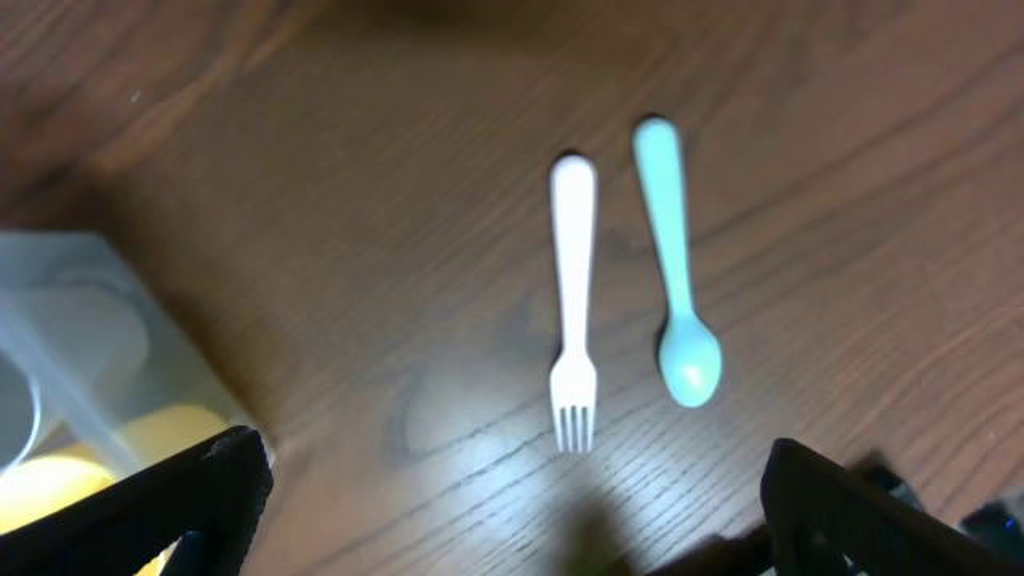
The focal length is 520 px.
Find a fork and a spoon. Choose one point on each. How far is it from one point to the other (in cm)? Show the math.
Fork: at (573, 175), depth ≈ 26.8 cm
Spoon: at (688, 351), depth ≈ 28.1 cm
Difference in the image plane ≈ 11.3 cm
Depth difference = 28.1 − 26.8 = 1.3 cm
Distance = √(difference in the image plane² + depth difference²) = √(11.3² + 1.3²) = 11.4 cm
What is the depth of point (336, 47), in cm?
26.6
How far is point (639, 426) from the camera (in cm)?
29.9
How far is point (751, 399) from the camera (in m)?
0.296
